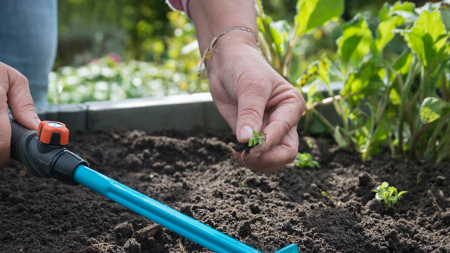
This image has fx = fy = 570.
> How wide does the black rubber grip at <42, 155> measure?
The black rubber grip at <42, 155> has a width of 1.7 inches.
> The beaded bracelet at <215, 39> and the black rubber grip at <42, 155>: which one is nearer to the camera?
Between the beaded bracelet at <215, 39> and the black rubber grip at <42, 155>, the one more in the foreground is the black rubber grip.
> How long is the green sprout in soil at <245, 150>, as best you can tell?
At full length, the green sprout in soil at <245, 150> measures close to 2.4 inches.
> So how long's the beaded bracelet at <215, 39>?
The true length of the beaded bracelet at <215, 39>, not its pixel size, is 3.3 inches.
